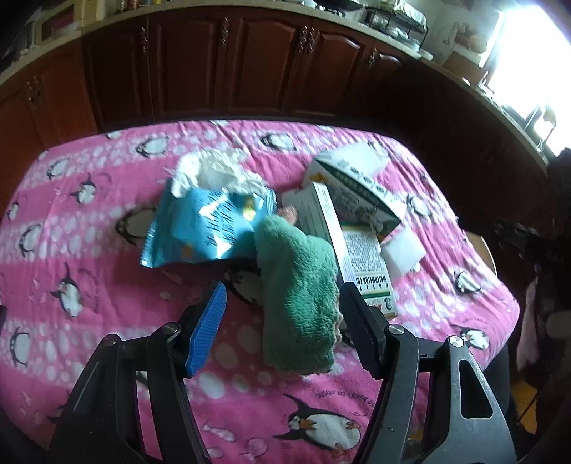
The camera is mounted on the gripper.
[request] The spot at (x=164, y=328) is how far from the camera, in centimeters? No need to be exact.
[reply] 7 cm, roughly.
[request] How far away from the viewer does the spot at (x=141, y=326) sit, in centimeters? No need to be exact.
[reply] 15 cm or so.
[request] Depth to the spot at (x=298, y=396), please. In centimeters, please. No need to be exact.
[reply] Its depth is about 13 cm.
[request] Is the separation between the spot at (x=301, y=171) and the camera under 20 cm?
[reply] No.
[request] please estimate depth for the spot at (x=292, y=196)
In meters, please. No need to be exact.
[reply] 0.23 m or so.
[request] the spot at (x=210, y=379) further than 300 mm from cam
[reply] No.
